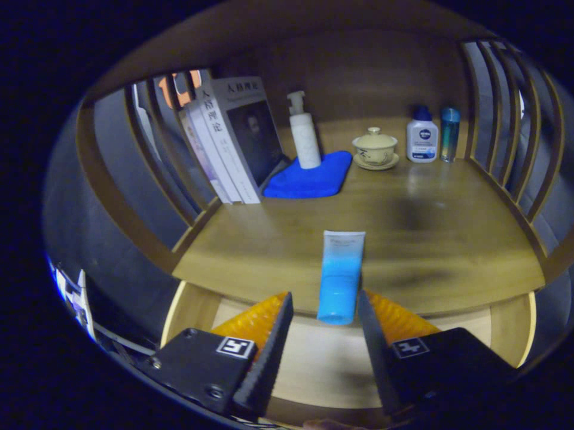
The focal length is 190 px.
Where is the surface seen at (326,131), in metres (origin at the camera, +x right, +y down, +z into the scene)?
(0.073, -0.198, 0.354)

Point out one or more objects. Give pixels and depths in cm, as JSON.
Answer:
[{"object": "blue-green bottle", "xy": [449, 134], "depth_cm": 24.2}, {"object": "countertop stand leaning books", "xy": [235, 138], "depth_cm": 27.0}, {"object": "blue cloth", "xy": [310, 178], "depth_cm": 32.3}, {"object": "pulled-out drawer", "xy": [184, 310], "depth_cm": 24.0}, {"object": "wooden countertop", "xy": [444, 245], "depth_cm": 15.5}, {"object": "white pump bottle", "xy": [305, 134], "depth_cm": 33.0}]

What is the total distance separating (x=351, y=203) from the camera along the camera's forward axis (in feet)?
0.876

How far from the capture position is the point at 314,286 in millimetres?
178

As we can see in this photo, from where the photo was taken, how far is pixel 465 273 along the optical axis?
118mm

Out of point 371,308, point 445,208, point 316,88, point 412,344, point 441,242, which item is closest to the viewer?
point 412,344

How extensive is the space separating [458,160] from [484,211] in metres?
0.203

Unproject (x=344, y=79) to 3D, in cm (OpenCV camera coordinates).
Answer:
(8.6, -29.1, 25.8)

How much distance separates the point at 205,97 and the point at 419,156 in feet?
1.307

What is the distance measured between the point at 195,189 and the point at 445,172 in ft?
1.537

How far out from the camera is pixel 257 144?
12.87 inches

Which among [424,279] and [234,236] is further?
[234,236]

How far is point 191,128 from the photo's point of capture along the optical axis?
26.2cm

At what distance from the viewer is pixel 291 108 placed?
1.032ft

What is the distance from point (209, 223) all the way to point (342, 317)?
29.5 centimetres

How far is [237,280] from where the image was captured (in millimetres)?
214

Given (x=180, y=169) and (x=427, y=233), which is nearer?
(x=427, y=233)

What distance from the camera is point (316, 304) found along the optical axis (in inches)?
6.34
